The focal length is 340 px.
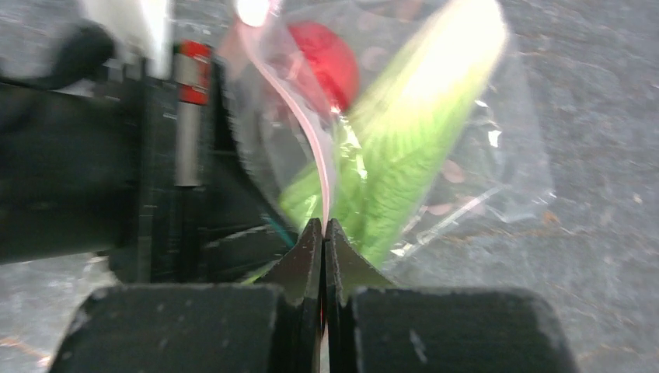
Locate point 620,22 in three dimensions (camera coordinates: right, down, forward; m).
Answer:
(0.350, -0.198, 0.399)

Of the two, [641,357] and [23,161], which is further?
[641,357]

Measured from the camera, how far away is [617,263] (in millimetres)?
340

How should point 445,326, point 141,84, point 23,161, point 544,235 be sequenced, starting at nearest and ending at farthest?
1. point 445,326
2. point 23,161
3. point 141,84
4. point 544,235

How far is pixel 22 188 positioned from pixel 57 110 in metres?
0.026

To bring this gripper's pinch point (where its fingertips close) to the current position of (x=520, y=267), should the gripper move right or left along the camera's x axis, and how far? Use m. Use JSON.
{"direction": "right", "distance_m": 0.180}

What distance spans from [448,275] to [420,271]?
2.6 cm

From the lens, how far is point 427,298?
33 millimetres

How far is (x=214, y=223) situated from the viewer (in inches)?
5.75

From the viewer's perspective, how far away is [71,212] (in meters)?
0.102

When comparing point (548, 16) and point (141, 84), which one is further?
point (548, 16)

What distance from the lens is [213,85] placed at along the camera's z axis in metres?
0.124

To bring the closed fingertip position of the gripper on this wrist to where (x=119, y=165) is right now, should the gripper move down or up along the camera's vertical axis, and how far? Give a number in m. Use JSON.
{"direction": "up", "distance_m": 0.024}

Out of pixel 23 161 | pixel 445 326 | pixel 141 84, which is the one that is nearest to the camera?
pixel 445 326

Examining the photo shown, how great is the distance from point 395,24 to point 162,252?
0.292 m

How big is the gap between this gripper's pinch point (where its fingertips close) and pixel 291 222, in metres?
0.039

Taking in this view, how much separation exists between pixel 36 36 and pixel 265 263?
0.240 m

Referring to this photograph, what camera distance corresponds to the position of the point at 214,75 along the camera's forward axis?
12.4 cm

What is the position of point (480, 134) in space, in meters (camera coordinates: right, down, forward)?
(0.147, -0.052, 0.322)

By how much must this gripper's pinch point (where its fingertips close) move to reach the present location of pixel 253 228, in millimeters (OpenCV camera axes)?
(-34, 3, 14)

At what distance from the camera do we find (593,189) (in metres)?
0.348

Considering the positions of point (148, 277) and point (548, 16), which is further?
point (548, 16)

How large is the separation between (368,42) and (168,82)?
0.238m

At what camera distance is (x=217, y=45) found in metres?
0.269

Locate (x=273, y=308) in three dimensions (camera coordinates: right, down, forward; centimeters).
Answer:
(-0.6, 1.2, 3.4)

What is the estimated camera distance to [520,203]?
321mm
